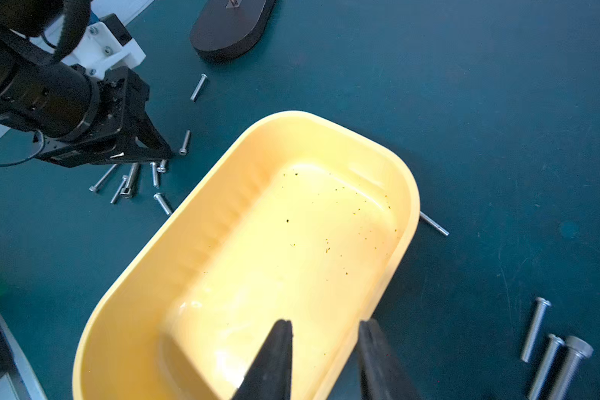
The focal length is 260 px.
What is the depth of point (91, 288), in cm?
27.1
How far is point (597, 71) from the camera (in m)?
0.271
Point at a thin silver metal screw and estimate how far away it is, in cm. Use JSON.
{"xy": [556, 342], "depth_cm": 17.8}
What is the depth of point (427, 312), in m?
0.203
